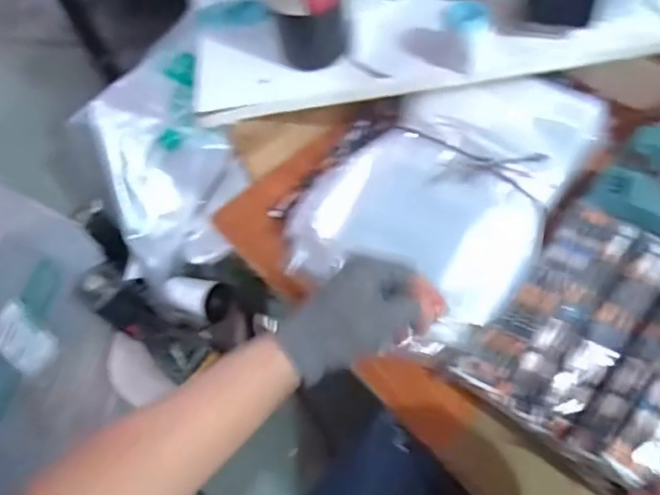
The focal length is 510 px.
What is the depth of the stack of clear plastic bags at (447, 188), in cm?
57.5
